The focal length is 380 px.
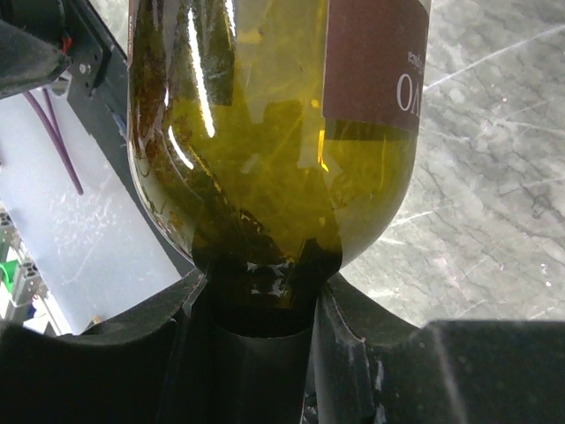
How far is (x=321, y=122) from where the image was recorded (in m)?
0.07

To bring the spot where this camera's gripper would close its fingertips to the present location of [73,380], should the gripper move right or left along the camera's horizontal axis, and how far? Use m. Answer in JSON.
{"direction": "left", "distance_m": 0.020}

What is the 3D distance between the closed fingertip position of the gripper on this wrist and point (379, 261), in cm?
15.4

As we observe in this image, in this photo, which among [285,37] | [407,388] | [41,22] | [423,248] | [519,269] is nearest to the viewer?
[407,388]

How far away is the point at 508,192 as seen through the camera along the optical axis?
8.69 inches

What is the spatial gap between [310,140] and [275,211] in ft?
0.05

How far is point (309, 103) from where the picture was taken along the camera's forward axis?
2.78 inches

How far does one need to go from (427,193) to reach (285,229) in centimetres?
19.6

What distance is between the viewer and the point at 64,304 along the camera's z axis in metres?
0.68

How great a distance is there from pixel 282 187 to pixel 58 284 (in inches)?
28.61

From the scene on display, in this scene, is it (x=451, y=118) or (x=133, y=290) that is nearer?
(x=451, y=118)

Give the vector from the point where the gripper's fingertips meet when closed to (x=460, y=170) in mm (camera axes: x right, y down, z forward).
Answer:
(114, -44, 84)

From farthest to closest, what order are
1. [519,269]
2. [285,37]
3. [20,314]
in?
1. [20,314]
2. [519,269]
3. [285,37]

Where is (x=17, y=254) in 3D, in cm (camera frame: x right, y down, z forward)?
(-53.9, 8.7, 77.3)

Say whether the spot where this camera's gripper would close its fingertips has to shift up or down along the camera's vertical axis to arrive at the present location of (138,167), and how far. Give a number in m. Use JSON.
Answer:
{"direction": "up", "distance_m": 0.028}

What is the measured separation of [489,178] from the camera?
0.739ft

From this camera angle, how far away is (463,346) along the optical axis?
0.03m

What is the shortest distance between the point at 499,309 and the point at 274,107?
23.1 centimetres

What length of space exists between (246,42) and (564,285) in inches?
9.17

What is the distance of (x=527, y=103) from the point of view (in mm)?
205

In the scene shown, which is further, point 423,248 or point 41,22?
point 41,22

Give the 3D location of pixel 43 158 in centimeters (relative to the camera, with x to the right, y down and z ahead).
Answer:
(-36.9, -8.3, 58.8)

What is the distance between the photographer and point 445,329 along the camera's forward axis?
3.4 cm

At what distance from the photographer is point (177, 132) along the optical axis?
7.4 cm

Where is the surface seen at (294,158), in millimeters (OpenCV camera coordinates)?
(2, -10, 73)

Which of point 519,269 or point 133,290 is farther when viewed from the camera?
point 133,290

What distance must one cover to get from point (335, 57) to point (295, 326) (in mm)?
62
